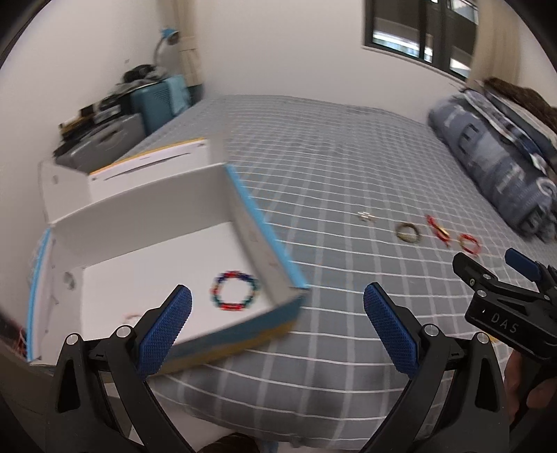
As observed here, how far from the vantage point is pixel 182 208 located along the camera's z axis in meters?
0.321

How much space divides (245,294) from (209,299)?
0.052 m

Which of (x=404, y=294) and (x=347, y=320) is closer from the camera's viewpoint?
(x=347, y=320)

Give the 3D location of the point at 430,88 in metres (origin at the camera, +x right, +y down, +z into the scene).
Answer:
(0.879, -0.803, 0.787)

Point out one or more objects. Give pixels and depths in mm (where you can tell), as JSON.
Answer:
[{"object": "multicoloured bead bracelet", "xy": [234, 291]}, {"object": "white open box", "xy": [146, 264], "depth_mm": 307}]

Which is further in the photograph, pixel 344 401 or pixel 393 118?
pixel 393 118

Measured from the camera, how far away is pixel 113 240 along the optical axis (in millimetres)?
287

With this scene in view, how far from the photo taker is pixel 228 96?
1.095m

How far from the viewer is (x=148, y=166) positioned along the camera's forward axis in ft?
1.465

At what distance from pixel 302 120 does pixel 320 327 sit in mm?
897

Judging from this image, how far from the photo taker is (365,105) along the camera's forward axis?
100.0 centimetres

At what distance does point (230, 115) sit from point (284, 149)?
1.536 feet

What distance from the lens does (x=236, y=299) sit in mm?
279

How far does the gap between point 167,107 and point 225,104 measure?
0.322m

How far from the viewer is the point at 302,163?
59.4cm

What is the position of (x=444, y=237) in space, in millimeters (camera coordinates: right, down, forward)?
(368, 19, 363)

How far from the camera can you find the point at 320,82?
97.9 centimetres

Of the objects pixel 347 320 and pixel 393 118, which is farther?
pixel 393 118
